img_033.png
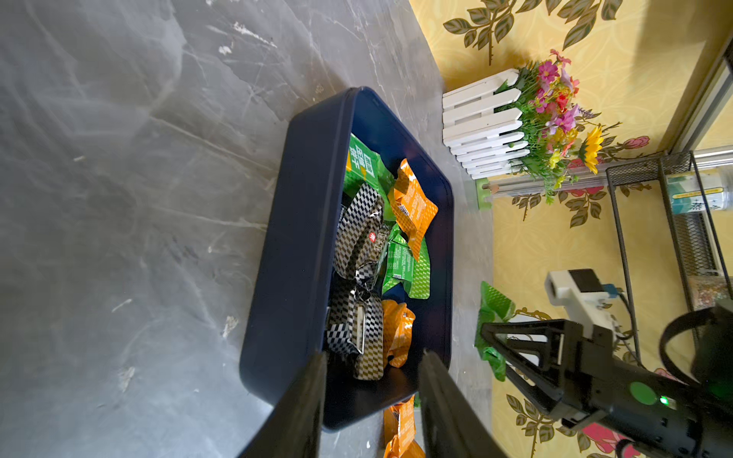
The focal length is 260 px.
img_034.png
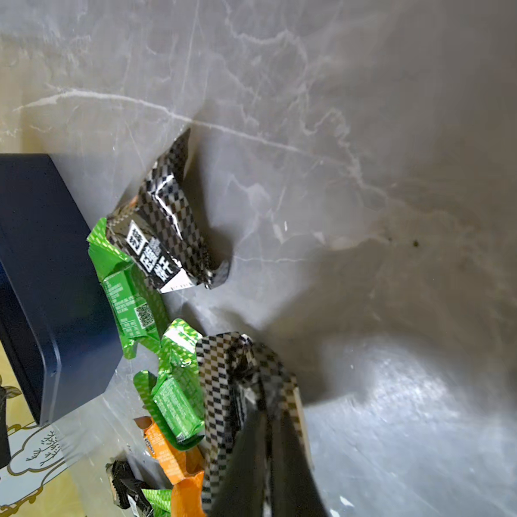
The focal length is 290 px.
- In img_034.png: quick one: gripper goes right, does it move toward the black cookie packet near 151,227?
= no
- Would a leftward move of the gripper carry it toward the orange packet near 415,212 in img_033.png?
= no
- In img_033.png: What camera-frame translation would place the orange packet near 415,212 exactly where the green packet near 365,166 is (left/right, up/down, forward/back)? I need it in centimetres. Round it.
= left: 5, then up: 3, then back: 5
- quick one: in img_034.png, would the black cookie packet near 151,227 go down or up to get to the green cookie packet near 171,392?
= down
